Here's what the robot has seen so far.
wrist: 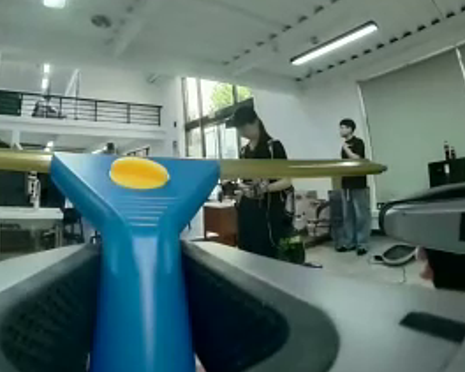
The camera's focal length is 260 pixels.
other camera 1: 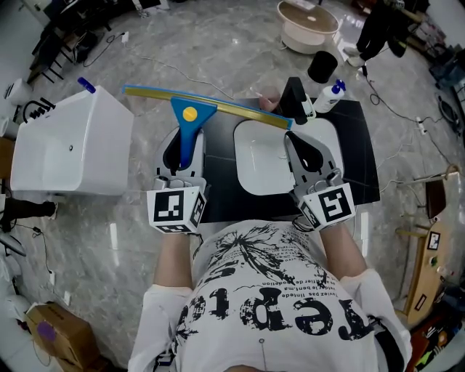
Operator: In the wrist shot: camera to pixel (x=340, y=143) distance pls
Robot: Close to 5.44 m.
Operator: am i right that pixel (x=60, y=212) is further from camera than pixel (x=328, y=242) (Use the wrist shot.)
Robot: no
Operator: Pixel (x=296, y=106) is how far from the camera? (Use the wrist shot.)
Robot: Depth: 5.86 m.
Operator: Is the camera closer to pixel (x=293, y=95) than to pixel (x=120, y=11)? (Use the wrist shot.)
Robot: no
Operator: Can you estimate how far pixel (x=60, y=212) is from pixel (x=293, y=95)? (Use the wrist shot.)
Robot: roughly 5.01 m
